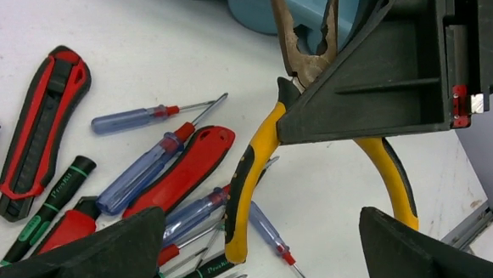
Work out how far the gripper fingertips are from the screwdriver at (259, 220). Use inches.
Answer: 8.2 in
How much more forward travel do the fingers need to be level with the pliers at (304, 67)? Use inches.
Answer: 2.9 in
With a tolerance of 1.9 in, is the gripper pointed at the pliers at (304, 67)?
Answer: Yes
